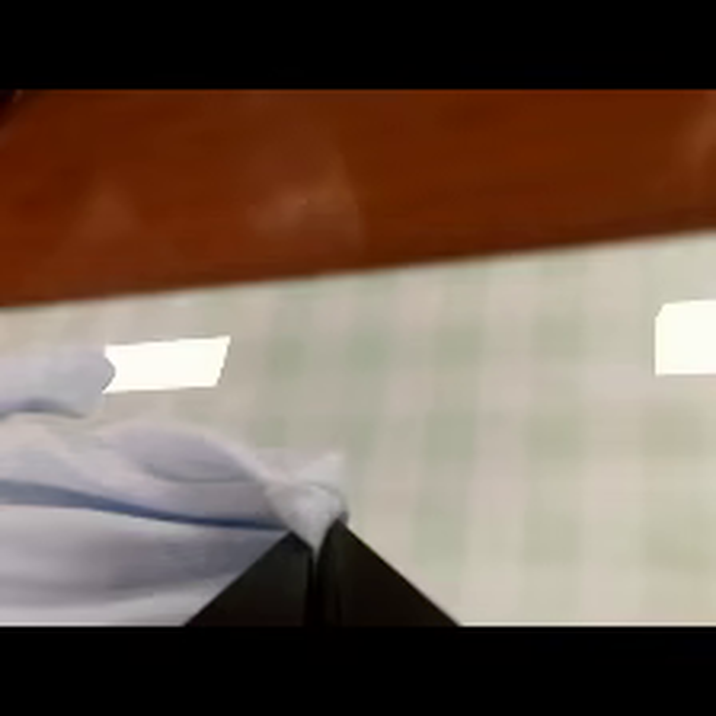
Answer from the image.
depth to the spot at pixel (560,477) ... 50 cm
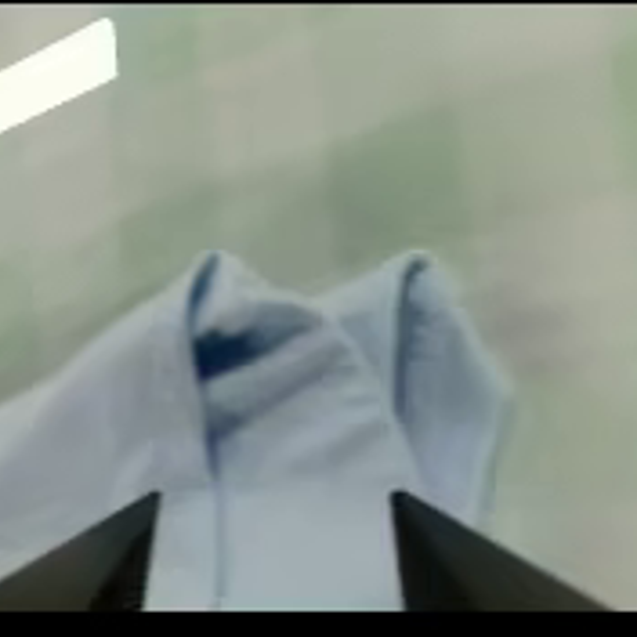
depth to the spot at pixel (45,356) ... 29 cm
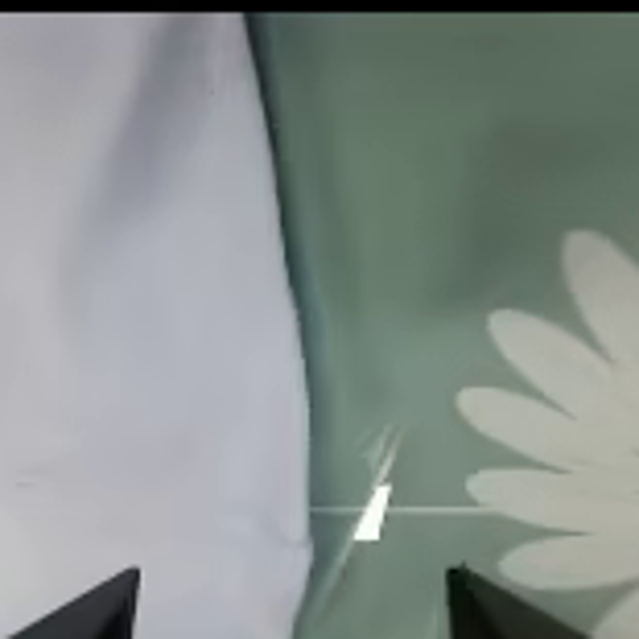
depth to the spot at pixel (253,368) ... 22 cm
